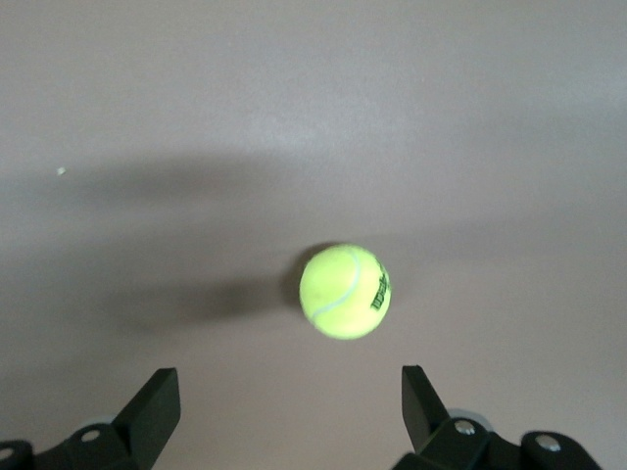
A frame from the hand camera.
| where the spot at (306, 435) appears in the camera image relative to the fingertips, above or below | below |
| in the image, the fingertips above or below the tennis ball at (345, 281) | below |
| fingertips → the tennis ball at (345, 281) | 0.105 m |
